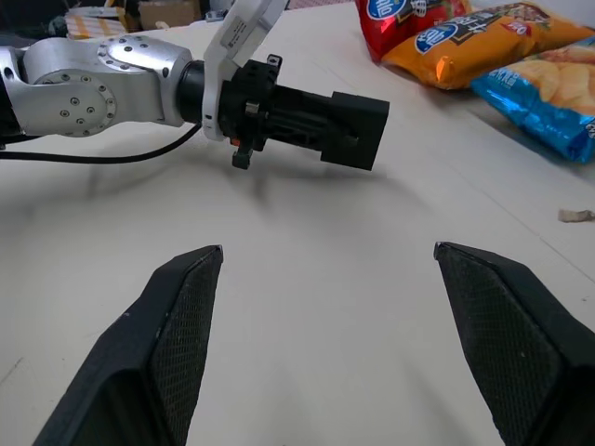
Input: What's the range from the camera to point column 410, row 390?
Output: Point column 410, row 390 sits about 0.177 m away.
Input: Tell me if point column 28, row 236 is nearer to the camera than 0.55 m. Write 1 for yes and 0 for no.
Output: 1
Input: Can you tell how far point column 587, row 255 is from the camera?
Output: Approximately 0.261 m.
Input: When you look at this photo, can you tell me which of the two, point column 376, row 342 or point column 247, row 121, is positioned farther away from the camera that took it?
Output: Point column 247, row 121 lies farther out.
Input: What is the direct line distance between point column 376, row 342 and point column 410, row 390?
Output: roughly 0.032 m
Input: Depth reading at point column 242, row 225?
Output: About 0.279 m from the camera.
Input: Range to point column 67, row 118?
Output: About 0.258 m.
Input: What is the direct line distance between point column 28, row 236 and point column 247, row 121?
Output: That's roughly 0.187 m.
